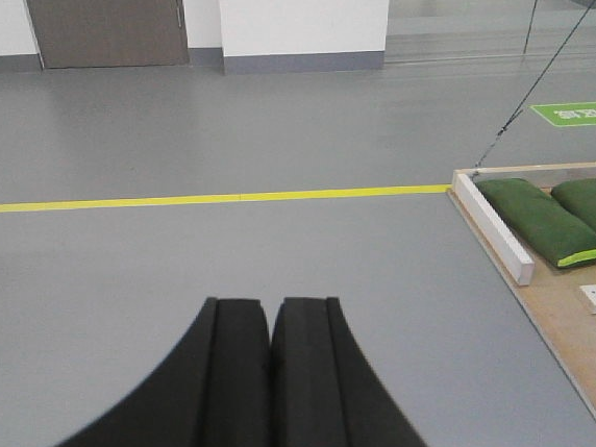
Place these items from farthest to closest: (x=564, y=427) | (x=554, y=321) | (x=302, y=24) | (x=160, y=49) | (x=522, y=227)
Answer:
(x=160, y=49) → (x=302, y=24) → (x=522, y=227) → (x=554, y=321) → (x=564, y=427)

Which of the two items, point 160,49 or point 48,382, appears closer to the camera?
point 48,382

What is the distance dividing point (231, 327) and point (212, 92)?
280.5cm

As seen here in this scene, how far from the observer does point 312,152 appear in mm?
2174

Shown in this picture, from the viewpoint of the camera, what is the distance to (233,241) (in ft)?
5.403

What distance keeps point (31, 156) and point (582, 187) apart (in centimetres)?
212.3

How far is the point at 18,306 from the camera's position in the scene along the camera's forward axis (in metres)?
1.404

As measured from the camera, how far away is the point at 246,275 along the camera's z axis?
4.938 ft

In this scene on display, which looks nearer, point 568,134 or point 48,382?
point 48,382

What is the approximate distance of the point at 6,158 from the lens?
2.163 meters

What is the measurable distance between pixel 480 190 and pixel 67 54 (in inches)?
103.96

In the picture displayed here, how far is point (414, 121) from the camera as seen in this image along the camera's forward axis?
7.947 feet

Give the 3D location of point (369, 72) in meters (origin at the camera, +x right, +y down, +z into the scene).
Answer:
(0.418, -0.889, 3.027)

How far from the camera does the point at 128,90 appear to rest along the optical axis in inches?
112.31

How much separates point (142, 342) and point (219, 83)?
1.964 meters

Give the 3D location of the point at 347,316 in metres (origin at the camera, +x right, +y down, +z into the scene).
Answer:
(0.125, 0.236, 1.339)

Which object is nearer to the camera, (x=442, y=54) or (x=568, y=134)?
(x=568, y=134)

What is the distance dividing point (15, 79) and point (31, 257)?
1966 mm

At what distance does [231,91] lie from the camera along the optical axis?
281.5 centimetres

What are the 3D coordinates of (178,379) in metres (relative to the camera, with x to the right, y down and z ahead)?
(-0.024, 0.031, 0.103)

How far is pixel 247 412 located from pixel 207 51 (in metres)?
3.321

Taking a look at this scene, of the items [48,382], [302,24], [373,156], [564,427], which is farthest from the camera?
[302,24]

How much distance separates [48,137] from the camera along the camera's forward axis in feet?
7.697
